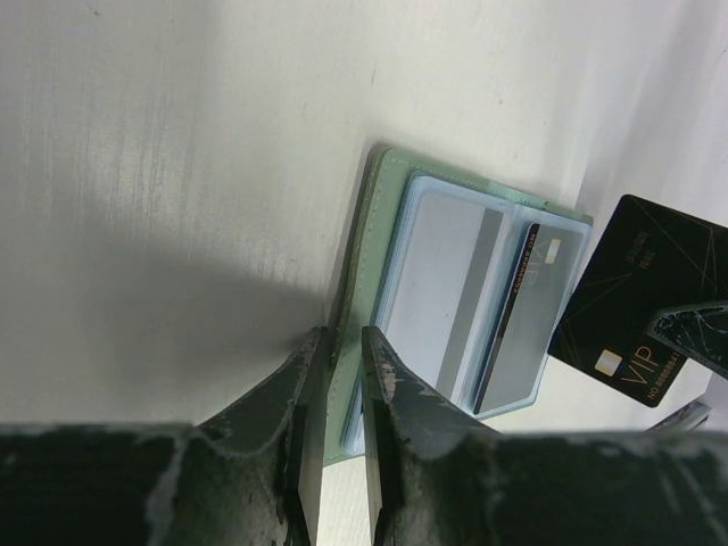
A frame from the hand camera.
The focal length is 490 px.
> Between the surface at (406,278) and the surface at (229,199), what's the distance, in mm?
64 millimetres
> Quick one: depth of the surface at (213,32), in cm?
10.2 centimetres
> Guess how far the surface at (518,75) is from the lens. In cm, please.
17.8 centimetres
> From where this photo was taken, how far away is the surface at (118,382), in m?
0.109 metres
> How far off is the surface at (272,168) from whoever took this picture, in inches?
4.7 inches
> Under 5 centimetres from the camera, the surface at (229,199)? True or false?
false
